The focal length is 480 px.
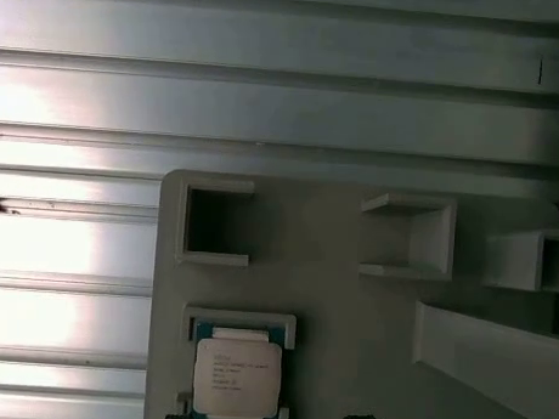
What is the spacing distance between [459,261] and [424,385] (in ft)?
0.228

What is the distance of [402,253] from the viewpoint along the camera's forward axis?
261 mm

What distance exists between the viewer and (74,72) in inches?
10.06

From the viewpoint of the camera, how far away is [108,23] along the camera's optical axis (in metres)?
0.259

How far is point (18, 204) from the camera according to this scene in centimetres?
24.9

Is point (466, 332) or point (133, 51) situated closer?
point (466, 332)

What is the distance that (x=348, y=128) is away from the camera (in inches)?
10.63

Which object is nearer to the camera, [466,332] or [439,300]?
[466,332]

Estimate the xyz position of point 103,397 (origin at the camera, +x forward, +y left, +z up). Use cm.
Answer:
(24.5, 9.5, -10.2)

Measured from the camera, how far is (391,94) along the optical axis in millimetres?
274

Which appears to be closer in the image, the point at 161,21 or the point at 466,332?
the point at 466,332

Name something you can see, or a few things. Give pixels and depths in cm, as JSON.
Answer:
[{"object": "table", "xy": [216, 107], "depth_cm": 26.3}, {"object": "cpu", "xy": [236, 375], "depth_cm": 23.3}, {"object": "holder", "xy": [362, 340], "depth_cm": 25.6}]

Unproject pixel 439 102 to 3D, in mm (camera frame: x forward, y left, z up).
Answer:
(276, -87, 58)

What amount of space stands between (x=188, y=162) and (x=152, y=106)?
3.6 centimetres

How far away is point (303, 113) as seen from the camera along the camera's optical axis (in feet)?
0.878

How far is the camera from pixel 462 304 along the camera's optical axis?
0.263 m

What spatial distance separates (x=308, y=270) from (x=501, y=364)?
0.105 m

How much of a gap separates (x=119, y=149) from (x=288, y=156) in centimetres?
9.1
